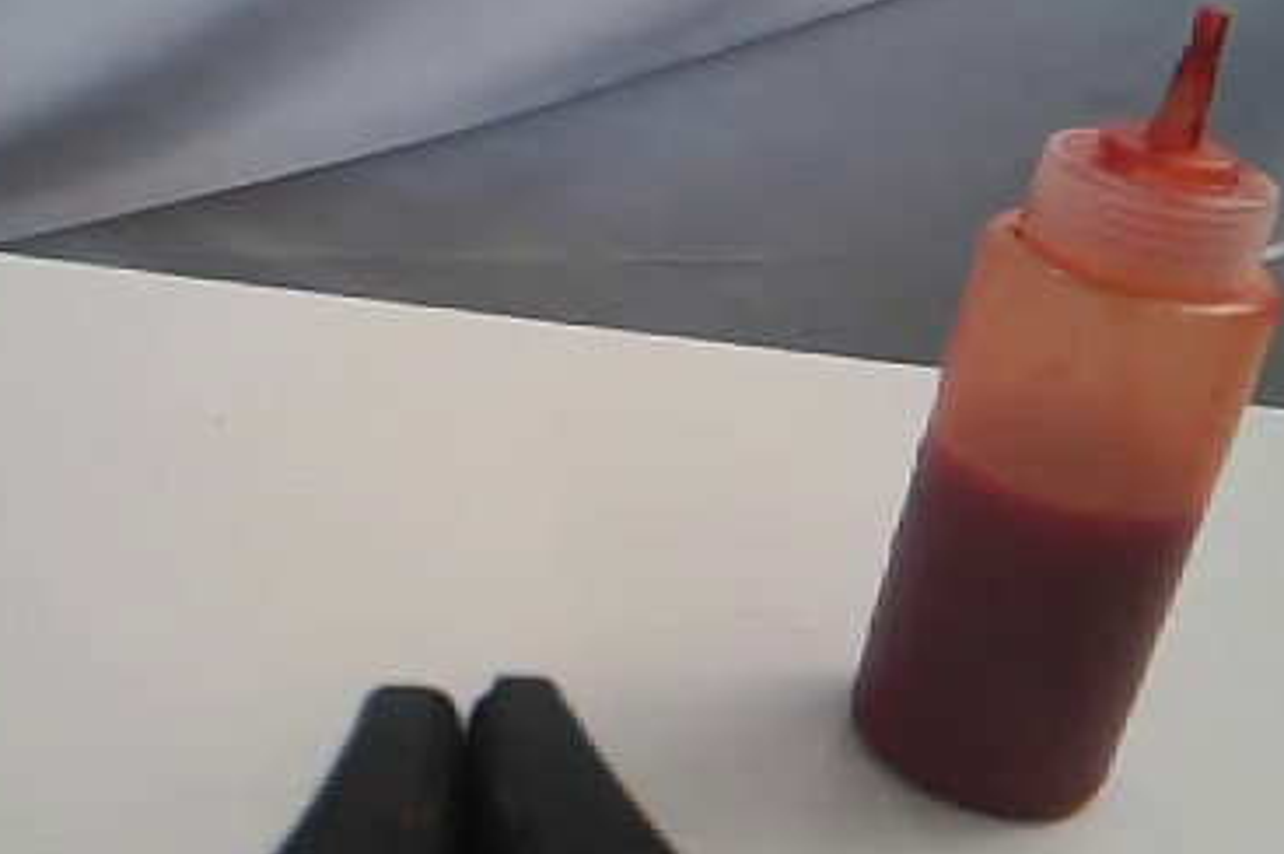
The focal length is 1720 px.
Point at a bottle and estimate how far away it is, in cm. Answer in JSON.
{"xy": [1065, 484], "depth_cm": 40.4}
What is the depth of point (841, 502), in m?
0.60
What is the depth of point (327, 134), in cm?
114.8
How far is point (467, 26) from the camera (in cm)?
112.8
